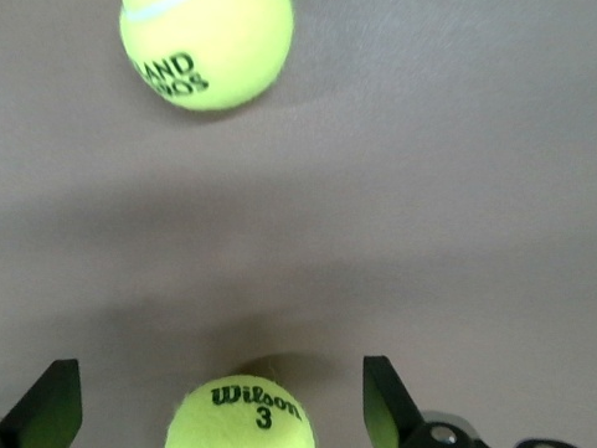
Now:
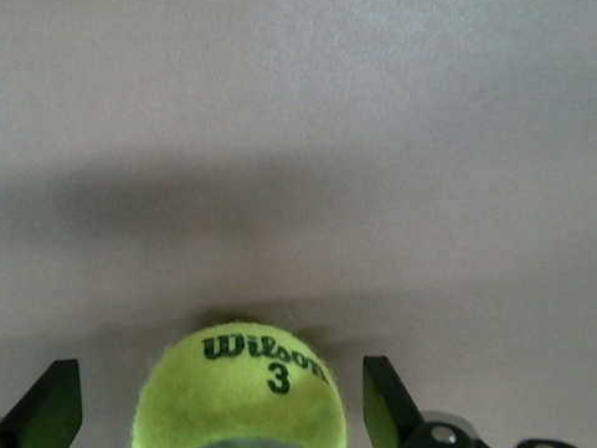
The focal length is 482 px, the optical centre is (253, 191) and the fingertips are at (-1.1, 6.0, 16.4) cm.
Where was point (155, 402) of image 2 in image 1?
[179, 436]
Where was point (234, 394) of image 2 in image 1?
[233, 430]
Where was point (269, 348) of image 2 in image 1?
[258, 395]
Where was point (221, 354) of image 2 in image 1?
[224, 400]
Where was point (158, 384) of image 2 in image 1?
[180, 423]
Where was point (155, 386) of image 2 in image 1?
[178, 424]
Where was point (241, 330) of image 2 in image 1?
[238, 382]
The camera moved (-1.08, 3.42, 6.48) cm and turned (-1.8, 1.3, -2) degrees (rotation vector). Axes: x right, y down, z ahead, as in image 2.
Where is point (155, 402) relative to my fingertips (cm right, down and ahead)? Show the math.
Match in image 1: (179, 436)
Lens distortion: small, but the parallax is too slight for a reliable depth
Depth ~ 14.4 cm
Right of the camera = (x - centre x) * depth / focal length = (155 - 253) * 14.4 / 482 = -2.9 cm
Down from the camera = (y - centre y) * depth / focal length = (402 - 191) * 14.4 / 482 = 6.3 cm
Offset = (right, down, depth) - fingertips = (-2.9, 6.3, 14.4) - (-1.1, 6.0, 16.4) = (-1.8, 0.3, -2.0) cm
Between the fingers? yes
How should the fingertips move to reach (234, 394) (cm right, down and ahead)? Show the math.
Match in image 1: (233, 430)
Lens distortion: small
Corrected for the turn = (233, 430) rotated by (1.8, -1.3, 2) degrees = (214, 411)
Parallax in x = 214 - 234 = -20 px
Pixels from centre = 214 - 253 = -39 px
Depth = (focal length * move right - pixels from centre * move ahead) / parallax = (482 * (-1.08) - (-39) * 6.48) / (-20) = (-520.56 - (-252.72)) / (-20) = -267.84 / (-20) = 13.4 cm
Right of the camera = (x - centre x) * depth / focal length = (234 - 253) * 13.4 / 482 = -0.5 cm
Down from the camera = (y - centre y) * depth / focal length = (394 - 191) * 13.4 / 482 = 5.6 cm
Offset = (right, down, depth) - fingertips = (-0.5, 5.6, 13.4) - (-1.1, 6.0, 16.4) = (0.6, -0.4, -3.0) cm
Between the fingers? maybe
